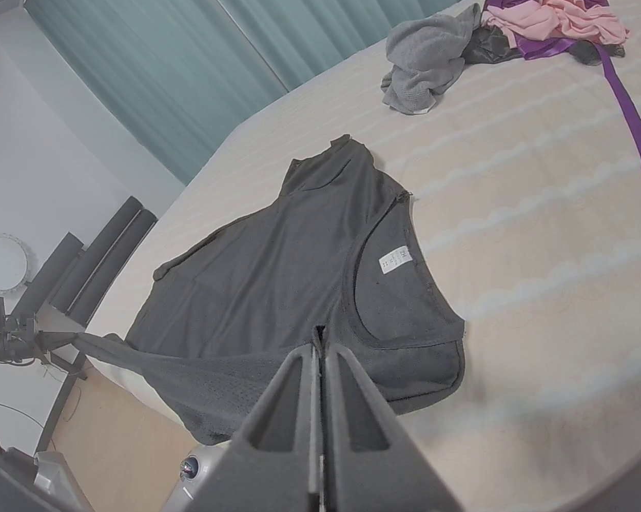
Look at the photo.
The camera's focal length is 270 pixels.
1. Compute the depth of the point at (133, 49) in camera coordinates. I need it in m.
It's 1.437 m away.
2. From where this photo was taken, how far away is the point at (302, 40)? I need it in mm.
1312 mm, roughly.
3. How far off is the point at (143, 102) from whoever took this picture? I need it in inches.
I'd say 73.6 in.
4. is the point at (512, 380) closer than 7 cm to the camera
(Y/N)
N
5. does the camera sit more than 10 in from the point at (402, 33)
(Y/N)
Y
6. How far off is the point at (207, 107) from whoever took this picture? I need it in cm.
Approximately 184.6 cm.
